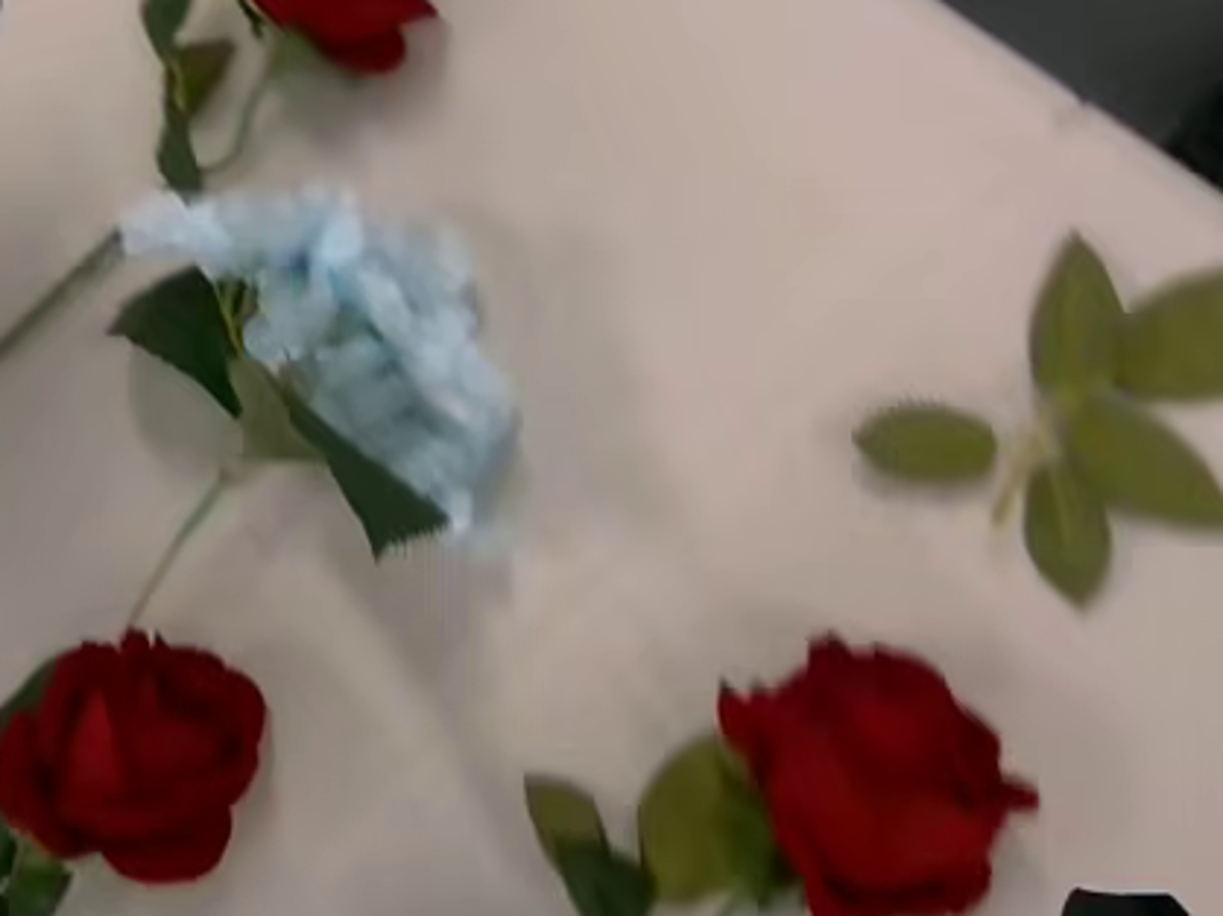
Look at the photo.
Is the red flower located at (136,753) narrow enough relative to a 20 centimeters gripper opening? yes
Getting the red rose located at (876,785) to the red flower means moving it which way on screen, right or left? left
